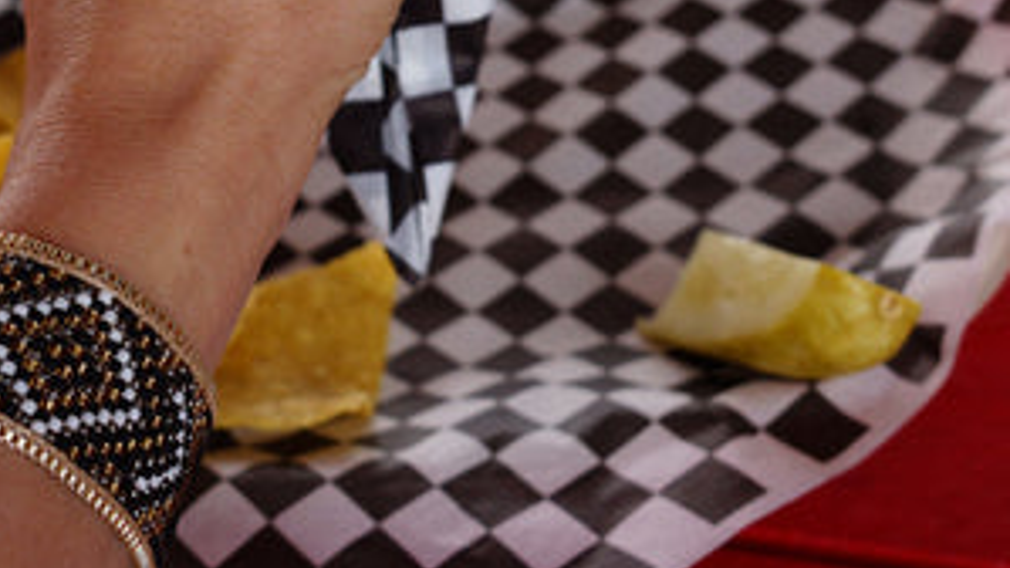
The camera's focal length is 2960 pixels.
Please report the distance between the lens and the lemon wedge at pixel (778, 312). No need to be exact. Reply in plain English. Answer: 61 cm.
